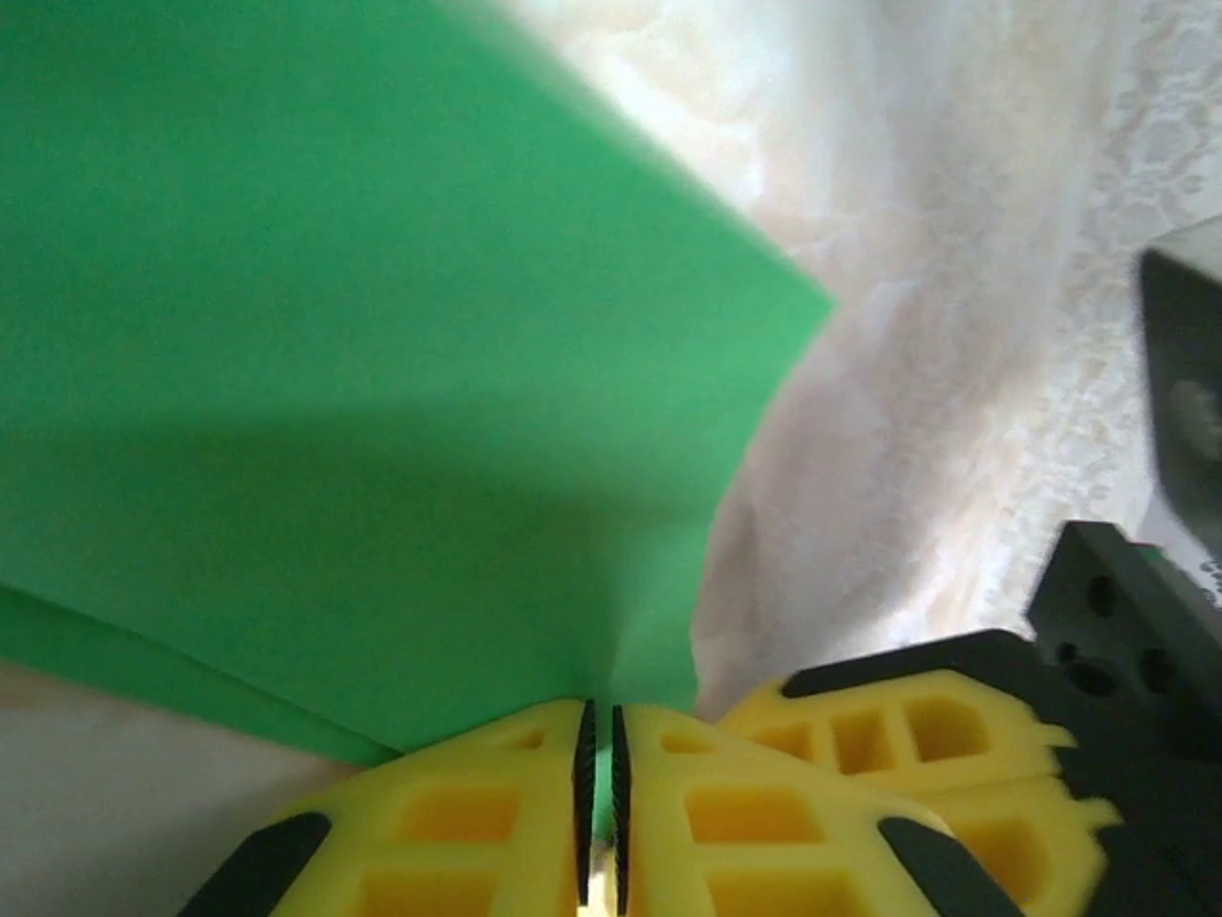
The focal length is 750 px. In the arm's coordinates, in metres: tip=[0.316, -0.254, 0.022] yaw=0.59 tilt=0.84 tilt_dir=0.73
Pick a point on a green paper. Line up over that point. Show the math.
Green paper: at (392, 371)
Where the gripper would land: (565, 714)
Error right in the image ≈ -0.022 m
Error up in the image ≈ 0.050 m
Image right, in the arm's axes = (cos(yaw), sin(yaw)) = (cos(0.59), sin(0.59)) = (0.831, 0.556)
Image up, in the arm's axes = (-sin(yaw), cos(yaw)) = (-0.556, 0.831)
Move = error right × image right + error up × image up = -0.022 × (0.831, 0.556) + 0.050 × (-0.556, 0.831) = (-0.046, 0.029) m
Goal = tip + move = (0.316, -0.254) + (-0.046, 0.029) = (0.270, -0.225) m
Distance to move = √((-0.046)² + 0.029²) = 0.054 m
Lined up before moving (within 0.02 m)? 0.054 ≥ 0.02, so no
